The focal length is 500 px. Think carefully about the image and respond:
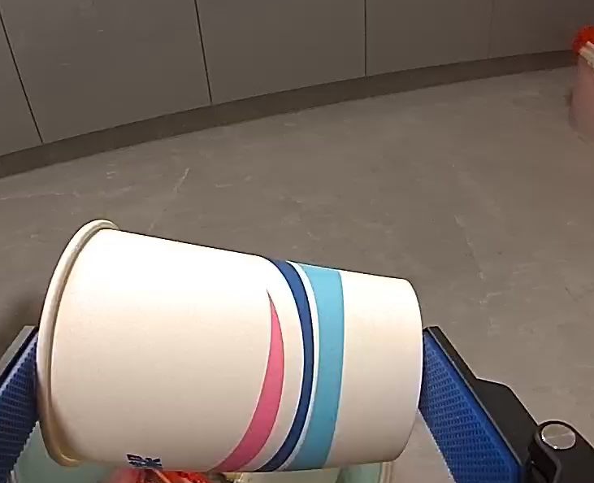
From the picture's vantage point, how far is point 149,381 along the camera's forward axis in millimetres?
98

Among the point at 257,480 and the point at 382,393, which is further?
the point at 257,480

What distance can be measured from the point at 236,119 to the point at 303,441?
1.168 metres

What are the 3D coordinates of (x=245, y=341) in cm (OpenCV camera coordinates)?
(-1.1, 2.1, 10.5)

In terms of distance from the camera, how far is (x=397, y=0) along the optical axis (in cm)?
111.9

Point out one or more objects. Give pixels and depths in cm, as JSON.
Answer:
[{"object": "paper cup", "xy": [219, 350], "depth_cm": 10.3}]

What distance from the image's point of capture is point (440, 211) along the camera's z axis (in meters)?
0.987

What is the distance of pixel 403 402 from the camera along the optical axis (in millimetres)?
111

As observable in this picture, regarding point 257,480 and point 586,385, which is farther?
point 586,385

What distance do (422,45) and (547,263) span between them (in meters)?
0.673

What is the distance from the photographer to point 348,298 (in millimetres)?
117

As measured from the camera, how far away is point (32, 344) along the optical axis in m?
0.097

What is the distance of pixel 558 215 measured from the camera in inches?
37.87

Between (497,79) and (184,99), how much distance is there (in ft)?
3.053

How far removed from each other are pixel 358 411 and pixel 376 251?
820 mm

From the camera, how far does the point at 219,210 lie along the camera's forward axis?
3.320ft

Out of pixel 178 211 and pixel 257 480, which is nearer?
pixel 257 480

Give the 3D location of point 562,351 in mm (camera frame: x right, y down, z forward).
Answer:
(444, 187, 736)
